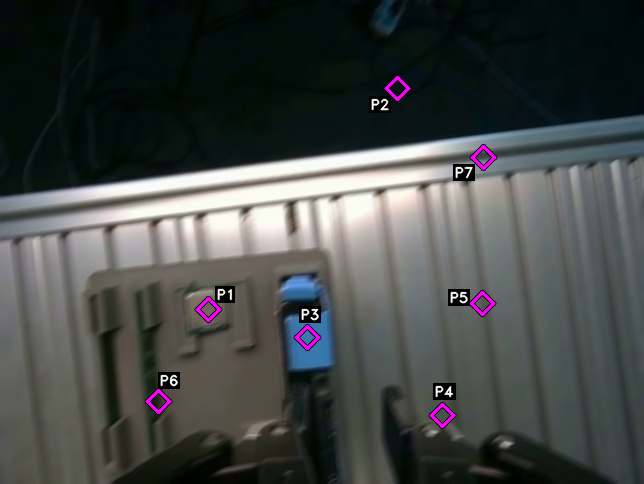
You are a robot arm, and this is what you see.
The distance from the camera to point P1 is 13.0 inches.
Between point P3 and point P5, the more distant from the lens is point P5.
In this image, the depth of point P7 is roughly 14.3 inches.
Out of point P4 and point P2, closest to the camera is point P4.
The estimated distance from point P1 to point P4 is 8.9 inches.
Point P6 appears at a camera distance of 13.0 inches.
